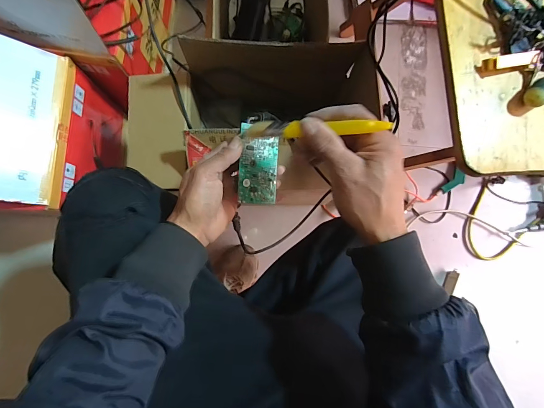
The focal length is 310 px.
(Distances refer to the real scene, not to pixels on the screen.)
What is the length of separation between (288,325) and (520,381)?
3.147 feet

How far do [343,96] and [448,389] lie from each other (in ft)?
1.752

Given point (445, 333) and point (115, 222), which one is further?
point (115, 222)

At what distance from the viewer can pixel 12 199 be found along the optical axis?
52.2cm

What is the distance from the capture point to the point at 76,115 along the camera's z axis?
0.624 meters

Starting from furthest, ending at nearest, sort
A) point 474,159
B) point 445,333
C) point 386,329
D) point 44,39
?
point 44,39
point 474,159
point 386,329
point 445,333

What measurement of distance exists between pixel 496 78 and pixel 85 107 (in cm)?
71.1

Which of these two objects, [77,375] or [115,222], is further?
[115,222]

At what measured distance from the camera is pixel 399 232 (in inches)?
11.07

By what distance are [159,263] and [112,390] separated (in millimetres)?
114

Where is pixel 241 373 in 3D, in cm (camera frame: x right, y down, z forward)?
(-3.7, 20.9, 38.1)

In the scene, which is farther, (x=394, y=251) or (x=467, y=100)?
(x=467, y=100)

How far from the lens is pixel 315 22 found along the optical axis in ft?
2.642

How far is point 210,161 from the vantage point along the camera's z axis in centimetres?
35.5

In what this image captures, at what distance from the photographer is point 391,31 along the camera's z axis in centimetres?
94.2

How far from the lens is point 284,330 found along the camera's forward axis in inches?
15.87

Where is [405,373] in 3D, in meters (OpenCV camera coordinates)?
(0.116, 0.147, 0.265)

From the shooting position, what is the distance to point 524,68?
33.4 cm

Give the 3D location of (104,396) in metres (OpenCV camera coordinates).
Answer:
(-0.138, 0.158, 0.257)

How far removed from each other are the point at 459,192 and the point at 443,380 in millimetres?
766

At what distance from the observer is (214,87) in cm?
62.4

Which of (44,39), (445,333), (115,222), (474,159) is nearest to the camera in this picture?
(445,333)

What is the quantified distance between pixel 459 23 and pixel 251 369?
18.55 inches
